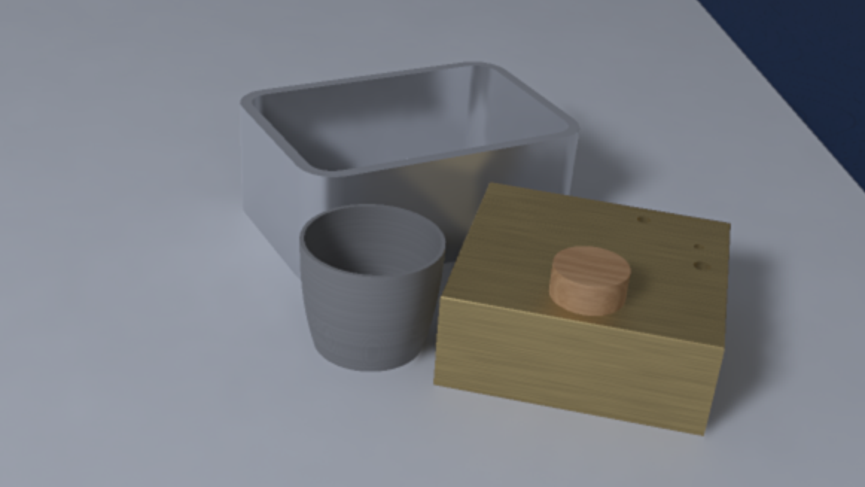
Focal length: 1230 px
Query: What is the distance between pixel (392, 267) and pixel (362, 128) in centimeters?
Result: 12.6 cm
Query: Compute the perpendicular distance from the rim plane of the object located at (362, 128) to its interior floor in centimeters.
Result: 5.1 cm
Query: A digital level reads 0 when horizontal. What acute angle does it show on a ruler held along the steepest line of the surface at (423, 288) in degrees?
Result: 88°
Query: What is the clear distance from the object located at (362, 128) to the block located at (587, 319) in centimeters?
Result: 0.5 cm
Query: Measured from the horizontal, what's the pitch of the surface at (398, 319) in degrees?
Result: 84°
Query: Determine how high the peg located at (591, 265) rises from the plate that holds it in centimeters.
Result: 1.4 cm
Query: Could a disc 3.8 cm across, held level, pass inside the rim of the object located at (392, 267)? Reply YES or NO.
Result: YES
